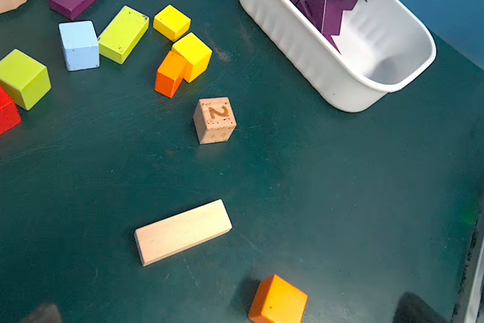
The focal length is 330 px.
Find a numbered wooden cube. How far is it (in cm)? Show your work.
Location: (213, 117)
Opposite edges: (211, 98), (217, 141)
Size in pixels = sqrt((217 - 211)^2 + (141 - 98)^2) = 43 px
Real size ≈ 3.8 cm
Distance = focal length * real size / size in pixels = 330 * 3.8 / 43 = 29.2 cm
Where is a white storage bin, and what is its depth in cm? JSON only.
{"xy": [386, 45], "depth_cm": 45.8}
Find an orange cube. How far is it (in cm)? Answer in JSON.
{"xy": [277, 312], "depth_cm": 23.8}
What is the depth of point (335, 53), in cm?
34.2
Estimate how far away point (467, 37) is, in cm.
56.8
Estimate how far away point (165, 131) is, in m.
0.31
